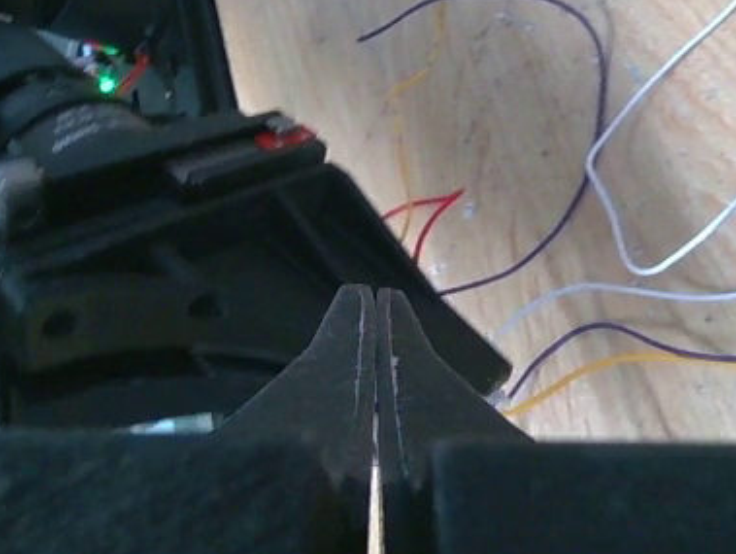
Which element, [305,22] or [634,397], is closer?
[634,397]

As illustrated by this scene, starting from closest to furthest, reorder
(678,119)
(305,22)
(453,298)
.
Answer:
(678,119) < (453,298) < (305,22)

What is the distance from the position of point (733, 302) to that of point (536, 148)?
92 mm

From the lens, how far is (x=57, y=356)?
6.72 inches

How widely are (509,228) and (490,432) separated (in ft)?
0.723

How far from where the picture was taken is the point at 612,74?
0.268 m

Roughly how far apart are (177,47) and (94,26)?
47 millimetres

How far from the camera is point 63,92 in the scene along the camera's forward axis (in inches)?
8.61

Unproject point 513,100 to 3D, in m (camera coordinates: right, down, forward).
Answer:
(0.058, -0.070, 0.296)

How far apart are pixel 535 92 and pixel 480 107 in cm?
2.5

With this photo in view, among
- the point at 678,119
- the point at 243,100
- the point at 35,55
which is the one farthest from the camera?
the point at 243,100

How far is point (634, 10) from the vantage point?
0.264 m

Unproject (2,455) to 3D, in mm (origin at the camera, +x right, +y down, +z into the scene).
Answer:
(-16, 8, 35)

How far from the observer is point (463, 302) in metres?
0.306

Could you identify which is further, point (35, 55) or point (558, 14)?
point (558, 14)

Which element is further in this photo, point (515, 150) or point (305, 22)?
point (305, 22)

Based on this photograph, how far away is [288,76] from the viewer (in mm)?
386

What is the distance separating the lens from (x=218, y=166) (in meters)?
0.194

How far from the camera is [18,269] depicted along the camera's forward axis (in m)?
0.162

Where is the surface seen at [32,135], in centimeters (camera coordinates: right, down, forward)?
(-8.8, -3.8, 20.1)

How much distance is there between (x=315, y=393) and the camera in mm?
93

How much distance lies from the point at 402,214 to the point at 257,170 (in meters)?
0.136

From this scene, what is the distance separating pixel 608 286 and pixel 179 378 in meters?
0.151
